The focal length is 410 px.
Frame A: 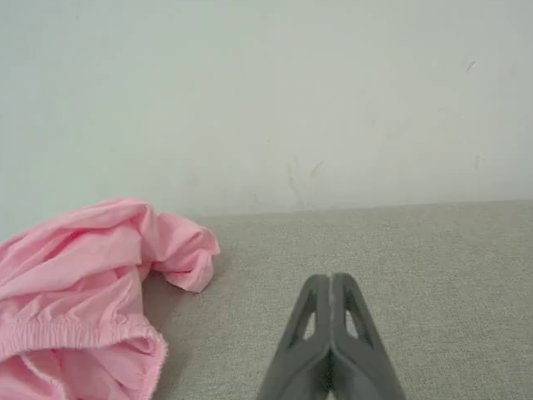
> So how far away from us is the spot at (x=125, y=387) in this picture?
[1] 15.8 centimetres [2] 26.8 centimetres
[2] 26.8 centimetres
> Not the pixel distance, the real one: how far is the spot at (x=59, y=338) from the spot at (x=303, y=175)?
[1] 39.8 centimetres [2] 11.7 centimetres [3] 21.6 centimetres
[1] 39.8 centimetres
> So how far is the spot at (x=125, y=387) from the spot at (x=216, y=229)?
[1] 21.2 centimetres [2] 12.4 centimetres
[1] 21.2 centimetres
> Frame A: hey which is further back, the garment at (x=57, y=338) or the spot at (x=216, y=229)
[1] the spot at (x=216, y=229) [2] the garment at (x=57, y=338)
[1] the spot at (x=216, y=229)
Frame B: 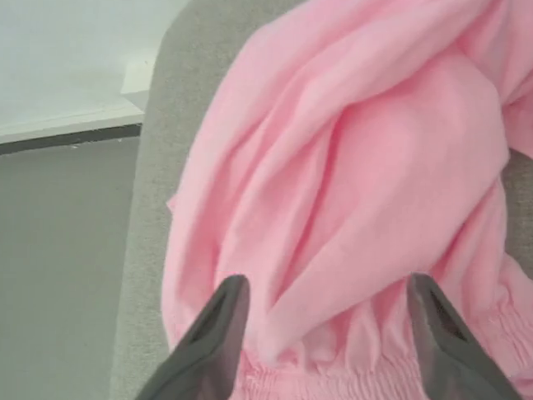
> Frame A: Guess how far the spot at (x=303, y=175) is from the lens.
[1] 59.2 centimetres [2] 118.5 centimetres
[1] 59.2 centimetres
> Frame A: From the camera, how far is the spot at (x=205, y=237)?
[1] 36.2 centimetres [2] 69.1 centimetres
[1] 36.2 centimetres
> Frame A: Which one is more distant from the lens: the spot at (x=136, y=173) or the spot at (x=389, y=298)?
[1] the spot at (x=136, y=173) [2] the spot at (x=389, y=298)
[1] the spot at (x=136, y=173)
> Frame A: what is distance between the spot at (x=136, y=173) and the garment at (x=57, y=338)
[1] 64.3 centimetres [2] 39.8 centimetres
[2] 39.8 centimetres
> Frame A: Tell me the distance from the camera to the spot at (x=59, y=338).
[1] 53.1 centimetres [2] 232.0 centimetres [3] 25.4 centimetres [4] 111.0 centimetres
[3] 25.4 centimetres
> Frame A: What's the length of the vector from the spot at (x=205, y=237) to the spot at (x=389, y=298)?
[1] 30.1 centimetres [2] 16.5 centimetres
[2] 16.5 centimetres
